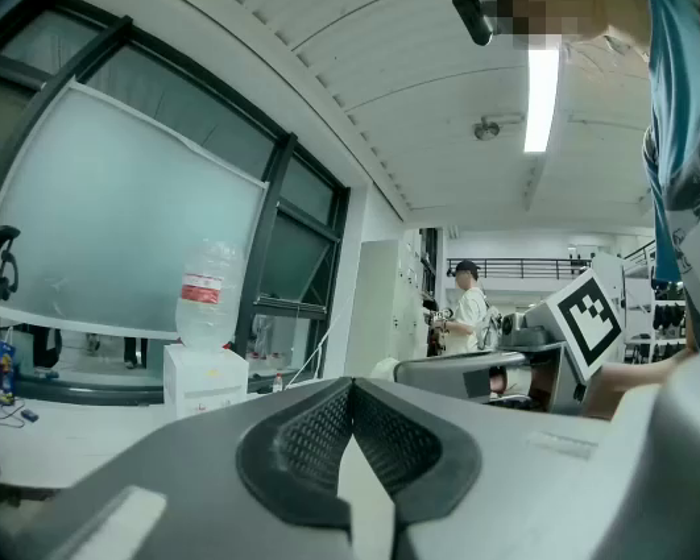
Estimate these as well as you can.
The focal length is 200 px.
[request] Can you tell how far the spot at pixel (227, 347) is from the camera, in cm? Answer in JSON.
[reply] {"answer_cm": 74.7}
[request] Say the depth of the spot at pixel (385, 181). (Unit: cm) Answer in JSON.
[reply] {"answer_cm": 237.2}
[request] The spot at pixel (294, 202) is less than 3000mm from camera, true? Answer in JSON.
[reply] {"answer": true}
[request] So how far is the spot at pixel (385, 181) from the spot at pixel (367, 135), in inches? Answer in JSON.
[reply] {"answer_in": 26.6}
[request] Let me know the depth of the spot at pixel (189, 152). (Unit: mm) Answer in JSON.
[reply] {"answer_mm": 931}
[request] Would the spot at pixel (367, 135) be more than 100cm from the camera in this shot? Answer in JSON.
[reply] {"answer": true}
